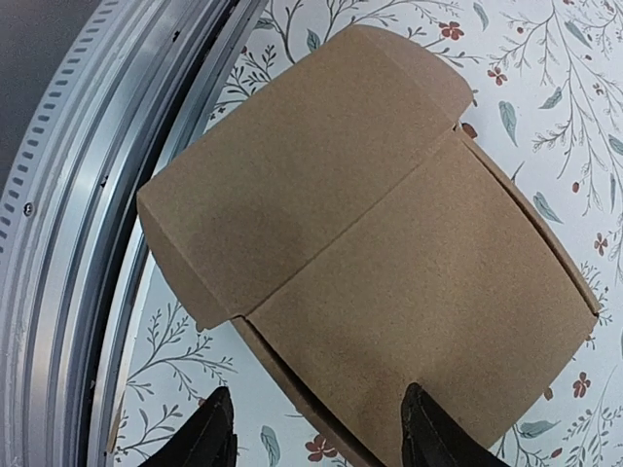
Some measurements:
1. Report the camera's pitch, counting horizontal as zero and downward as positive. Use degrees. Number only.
81
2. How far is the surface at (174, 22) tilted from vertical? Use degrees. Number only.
90
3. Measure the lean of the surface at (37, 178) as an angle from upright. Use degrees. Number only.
90
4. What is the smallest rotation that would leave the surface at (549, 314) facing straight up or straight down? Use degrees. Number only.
1
